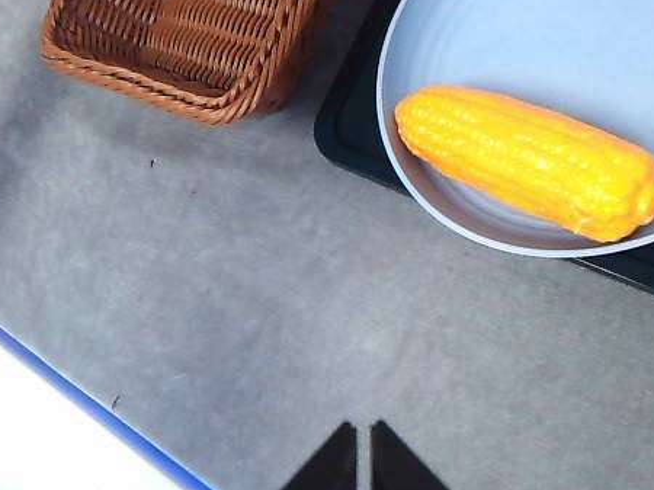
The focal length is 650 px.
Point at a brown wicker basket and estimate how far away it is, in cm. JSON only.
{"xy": [198, 26], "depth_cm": 44.2}
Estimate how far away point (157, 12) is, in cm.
46.5
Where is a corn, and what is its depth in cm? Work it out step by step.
Location: (534, 157)
Opposite edges: (509, 202), (549, 109)
Apparent span = √((549 - 509)² + (202 - 109)²) = 101 px
Physical span ≈ 4.4 cm
Distance = focal length × physical span / apparent span = 650 × 4.4 / 101 = 28.3 cm
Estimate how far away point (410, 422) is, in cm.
32.7
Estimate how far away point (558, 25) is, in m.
0.337
